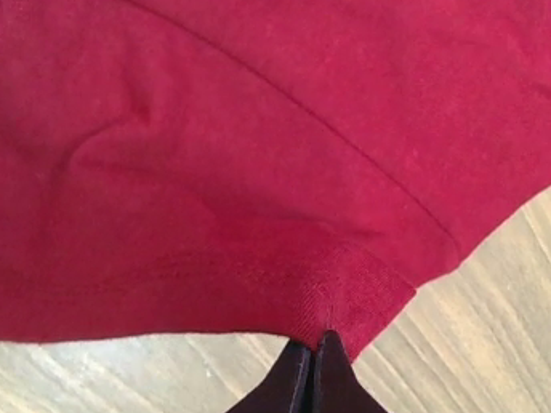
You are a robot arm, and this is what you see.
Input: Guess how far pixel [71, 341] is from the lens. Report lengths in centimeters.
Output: 23.6 cm
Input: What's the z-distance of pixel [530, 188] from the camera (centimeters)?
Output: 28.1 cm
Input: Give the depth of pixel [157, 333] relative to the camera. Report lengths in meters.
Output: 0.240 m
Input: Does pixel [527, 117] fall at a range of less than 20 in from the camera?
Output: yes
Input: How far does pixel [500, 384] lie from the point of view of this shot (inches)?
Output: 12.3 in
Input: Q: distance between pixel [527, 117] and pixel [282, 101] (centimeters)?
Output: 11.3 cm
